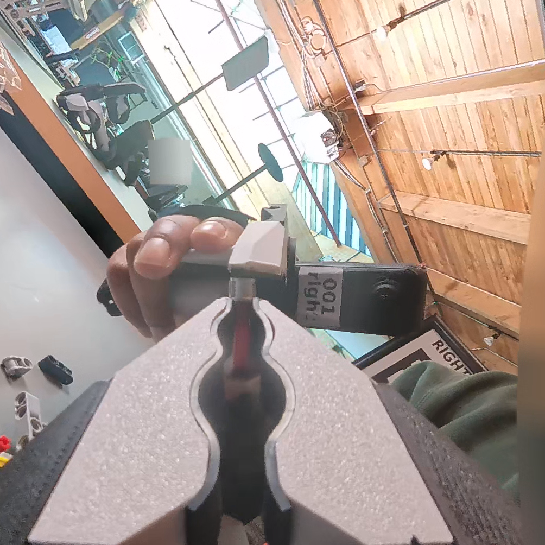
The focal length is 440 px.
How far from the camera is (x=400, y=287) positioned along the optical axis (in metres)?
0.27

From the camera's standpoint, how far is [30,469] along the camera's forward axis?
68 millimetres

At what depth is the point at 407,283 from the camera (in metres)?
0.27

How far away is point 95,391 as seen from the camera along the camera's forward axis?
0.09 m

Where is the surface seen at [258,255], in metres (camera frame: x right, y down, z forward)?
(-0.005, -0.004, 0.151)

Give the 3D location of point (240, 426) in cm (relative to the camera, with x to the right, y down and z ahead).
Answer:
(-2.9, 14.0, 37.0)

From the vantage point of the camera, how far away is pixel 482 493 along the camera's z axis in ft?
0.23

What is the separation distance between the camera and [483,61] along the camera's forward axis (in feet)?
12.36

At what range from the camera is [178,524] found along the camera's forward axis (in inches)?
2.42

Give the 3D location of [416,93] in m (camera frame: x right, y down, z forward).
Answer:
(1.266, -1.527, 4.347)

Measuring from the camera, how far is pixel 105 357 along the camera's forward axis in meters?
0.36

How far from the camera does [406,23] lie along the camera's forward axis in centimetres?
428.6
